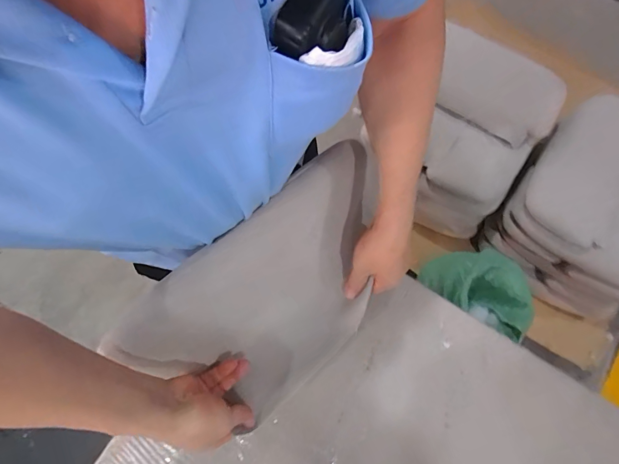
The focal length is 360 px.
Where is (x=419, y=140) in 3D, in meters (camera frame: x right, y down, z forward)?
(0.122, -0.101, 0.398)

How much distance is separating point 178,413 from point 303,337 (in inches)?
7.52

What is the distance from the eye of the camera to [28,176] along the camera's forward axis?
0.639ft

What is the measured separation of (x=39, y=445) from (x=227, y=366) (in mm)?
1251

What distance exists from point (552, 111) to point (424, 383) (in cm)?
80.4

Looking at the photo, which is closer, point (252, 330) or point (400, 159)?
point (400, 159)

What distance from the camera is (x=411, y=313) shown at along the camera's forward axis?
579mm

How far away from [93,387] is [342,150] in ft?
1.228

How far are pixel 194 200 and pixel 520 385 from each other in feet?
1.741

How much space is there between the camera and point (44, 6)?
149mm

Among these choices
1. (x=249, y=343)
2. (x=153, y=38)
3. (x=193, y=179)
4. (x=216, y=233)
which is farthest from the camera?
(x=249, y=343)

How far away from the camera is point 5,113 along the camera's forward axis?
0.168m

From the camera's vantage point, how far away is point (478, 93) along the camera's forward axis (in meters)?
1.025

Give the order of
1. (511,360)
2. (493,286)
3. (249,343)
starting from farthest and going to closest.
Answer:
(493,286) > (511,360) > (249,343)

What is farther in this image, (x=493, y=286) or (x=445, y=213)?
(x=445, y=213)

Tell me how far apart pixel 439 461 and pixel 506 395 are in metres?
0.138

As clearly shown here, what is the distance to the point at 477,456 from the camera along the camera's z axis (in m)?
0.517

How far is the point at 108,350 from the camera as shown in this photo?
1.353 ft

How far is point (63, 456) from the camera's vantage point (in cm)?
122.3

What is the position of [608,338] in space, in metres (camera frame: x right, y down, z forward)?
(0.964, 0.344, 1.162)

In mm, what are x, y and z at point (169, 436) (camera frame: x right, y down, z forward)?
(-142, 208, 366)

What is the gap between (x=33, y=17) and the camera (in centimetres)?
14.7

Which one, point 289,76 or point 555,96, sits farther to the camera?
point 555,96
